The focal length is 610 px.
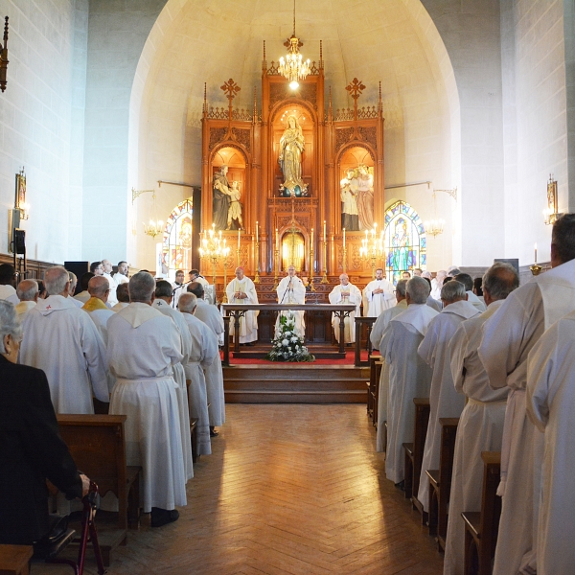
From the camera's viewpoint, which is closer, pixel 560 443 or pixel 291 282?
pixel 560 443

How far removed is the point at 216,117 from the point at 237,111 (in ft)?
3.37

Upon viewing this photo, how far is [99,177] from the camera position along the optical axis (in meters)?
13.8

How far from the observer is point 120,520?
4113 millimetres

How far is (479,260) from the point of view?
14.0m

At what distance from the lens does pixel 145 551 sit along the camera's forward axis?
4039mm

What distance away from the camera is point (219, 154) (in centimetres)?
1655

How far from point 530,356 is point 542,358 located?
13 cm

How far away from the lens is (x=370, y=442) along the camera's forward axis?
275 inches

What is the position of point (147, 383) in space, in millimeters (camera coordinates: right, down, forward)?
(-1029, 706, 4488)

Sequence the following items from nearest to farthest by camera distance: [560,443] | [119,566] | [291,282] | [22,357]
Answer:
1. [560,443]
2. [119,566]
3. [22,357]
4. [291,282]

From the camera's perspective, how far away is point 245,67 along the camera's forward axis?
56.6ft

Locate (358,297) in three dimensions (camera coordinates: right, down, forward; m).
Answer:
(1.60, 0.22, 13.69)

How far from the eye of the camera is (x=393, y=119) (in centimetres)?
1681

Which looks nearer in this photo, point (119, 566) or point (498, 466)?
point (498, 466)

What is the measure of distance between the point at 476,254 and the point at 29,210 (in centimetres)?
951

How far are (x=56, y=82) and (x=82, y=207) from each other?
2.68 metres

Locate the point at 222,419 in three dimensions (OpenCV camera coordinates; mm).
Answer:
(-773, 1574, 7316)

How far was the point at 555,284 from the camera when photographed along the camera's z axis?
2.55 metres

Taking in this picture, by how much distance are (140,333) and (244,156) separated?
481 inches

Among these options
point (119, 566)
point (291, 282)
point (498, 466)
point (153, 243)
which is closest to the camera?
point (498, 466)

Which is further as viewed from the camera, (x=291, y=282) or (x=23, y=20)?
(x=291, y=282)

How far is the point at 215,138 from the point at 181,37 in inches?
104
